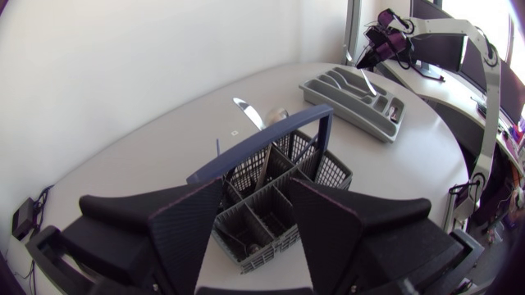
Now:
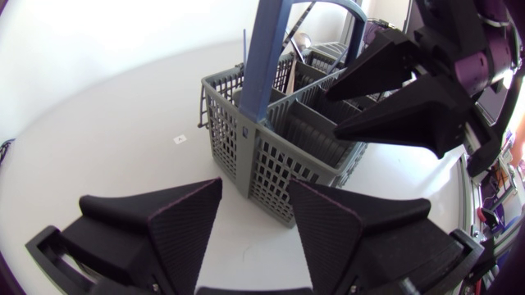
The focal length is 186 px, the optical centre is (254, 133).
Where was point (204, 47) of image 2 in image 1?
[207, 93]
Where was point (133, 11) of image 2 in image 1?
[135, 76]
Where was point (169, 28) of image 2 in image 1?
[171, 83]
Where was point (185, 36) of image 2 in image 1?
[188, 86]
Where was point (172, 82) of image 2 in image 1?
[179, 142]
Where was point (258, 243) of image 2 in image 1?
[232, 274]
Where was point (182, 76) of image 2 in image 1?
[187, 134]
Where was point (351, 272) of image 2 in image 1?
on the gripper
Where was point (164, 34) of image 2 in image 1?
[168, 89]
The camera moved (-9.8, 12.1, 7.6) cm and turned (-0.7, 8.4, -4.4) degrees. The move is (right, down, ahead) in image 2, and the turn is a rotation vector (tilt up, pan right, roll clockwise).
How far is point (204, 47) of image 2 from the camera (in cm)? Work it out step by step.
Match in image 1: (207, 93)
Lens distortion: too large to triangulate
Depth by eye ≈ 60.1 cm
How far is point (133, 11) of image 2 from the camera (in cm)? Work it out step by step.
Match in image 1: (135, 76)
Lens distortion: too large to triangulate
Depth by eye ≈ 35.9 cm
